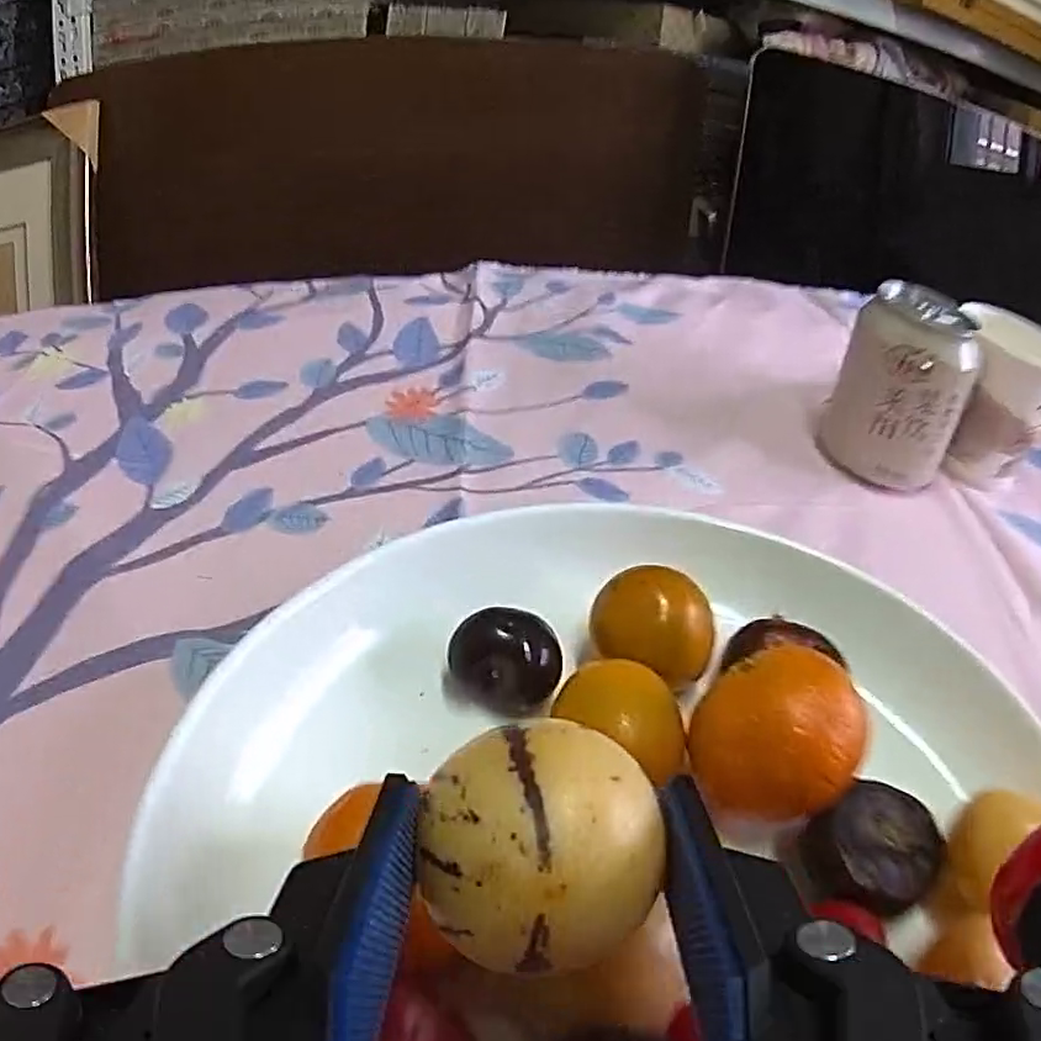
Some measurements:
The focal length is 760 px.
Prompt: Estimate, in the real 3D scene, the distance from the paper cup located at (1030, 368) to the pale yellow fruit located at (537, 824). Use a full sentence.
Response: Taking depth into account, the paper cup located at (1030, 368) and the pale yellow fruit located at (537, 824) are 34.8 cm apart.

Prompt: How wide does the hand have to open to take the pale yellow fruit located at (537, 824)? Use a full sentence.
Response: A grasp on the pale yellow fruit located at (537, 824) requires a jaw opening of about 3.6 cm.

